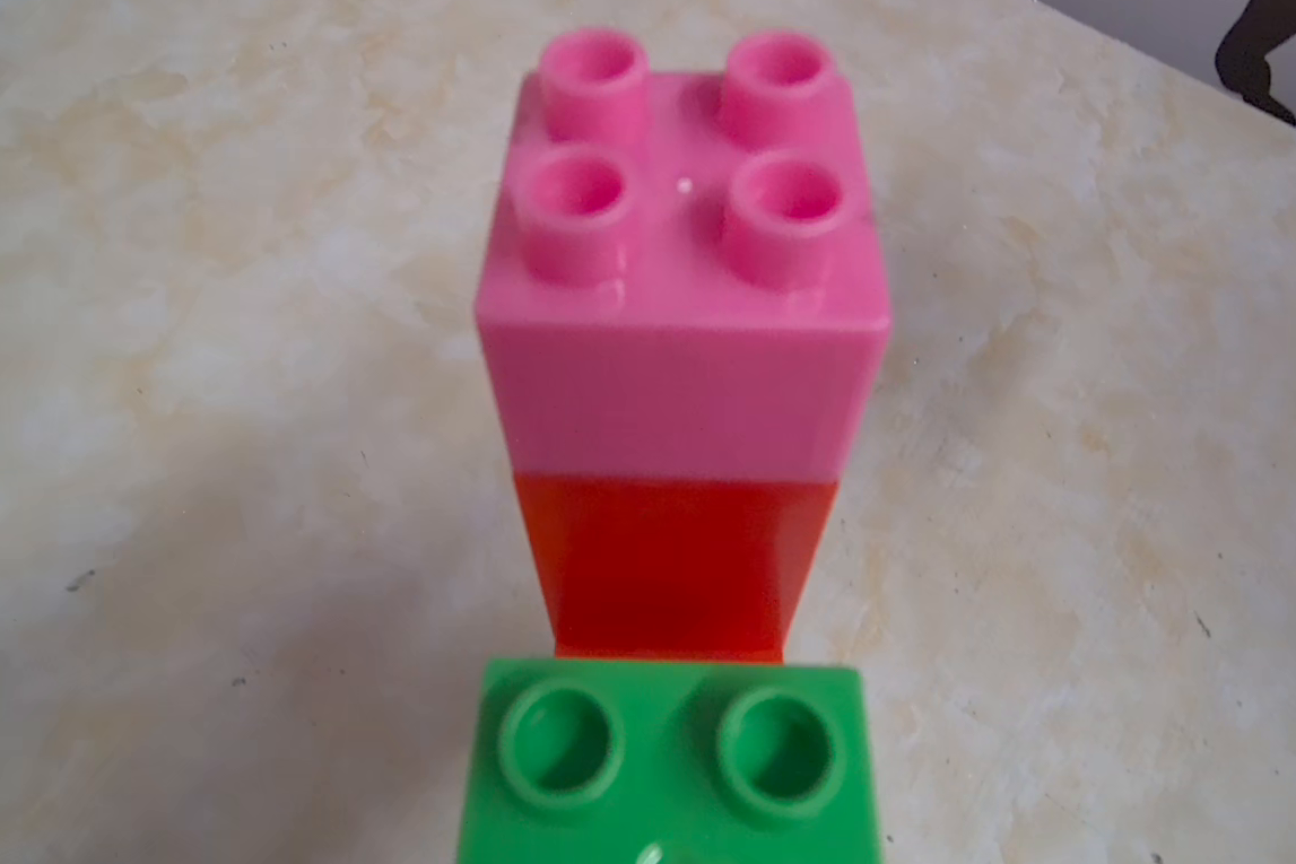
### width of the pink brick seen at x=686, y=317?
3.1 cm

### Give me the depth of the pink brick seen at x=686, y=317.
5.8 cm

